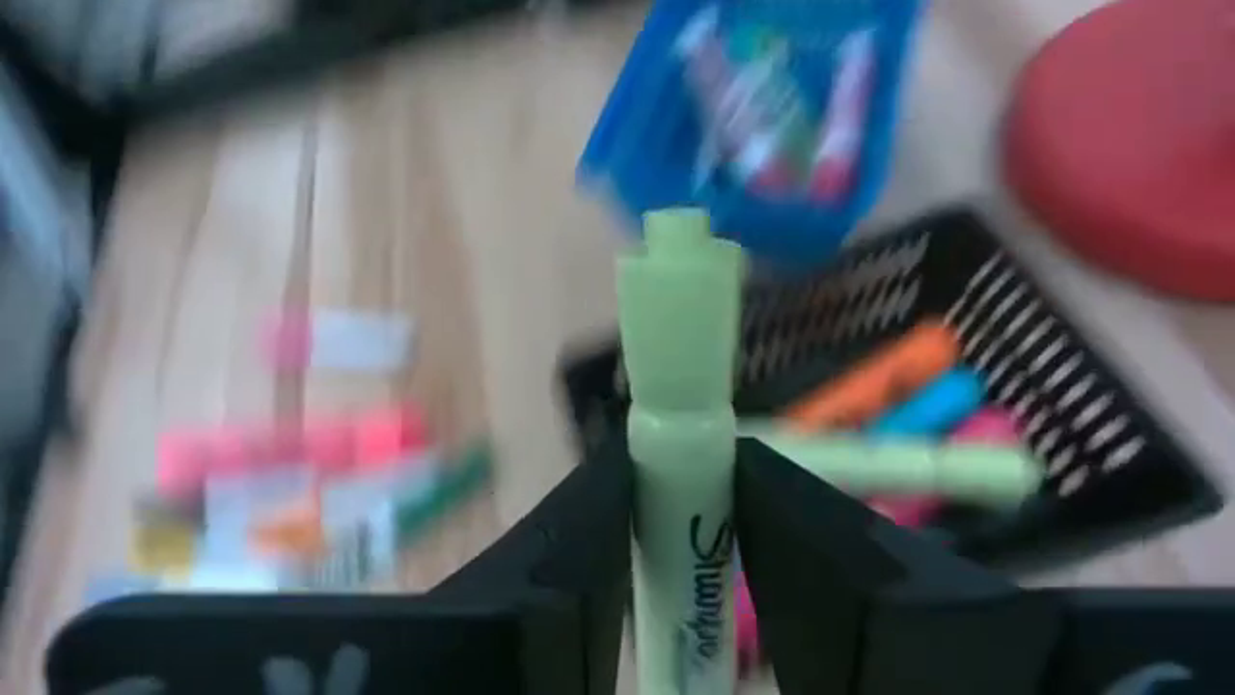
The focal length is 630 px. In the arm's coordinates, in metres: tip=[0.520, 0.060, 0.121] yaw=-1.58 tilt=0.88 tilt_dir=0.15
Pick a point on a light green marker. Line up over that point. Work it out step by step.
Light green marker: pixel (680, 367)
Going straight down, the gripper lands at: (681, 456)
Gap right in the image: about 0.002 m
Gap up in the image: about 0.006 m
Image right, in the arm's axes = (cos(yaw), sin(yaw)) = (cos(-1.58), sin(-1.58)) = (-0.009, -1.000)
Image up, in the arm's axes = (-sin(yaw), cos(yaw)) = (1.000, -0.009)
Move = gap right * image right + gap up * image up = 0.002 * (-0.009, -1.000) + 0.006 * (1.000, -0.009) = (0.006, -0.002) m
Goal = tip + move = (0.520, 0.060) + (0.006, -0.002) = (0.526, 0.058) m
Length of the move = sqrt(0.006^2 + (-0.002)^2) = 0.006 m
Lined up already (within 0.02 m)? 0.006 < 0.02, so yes
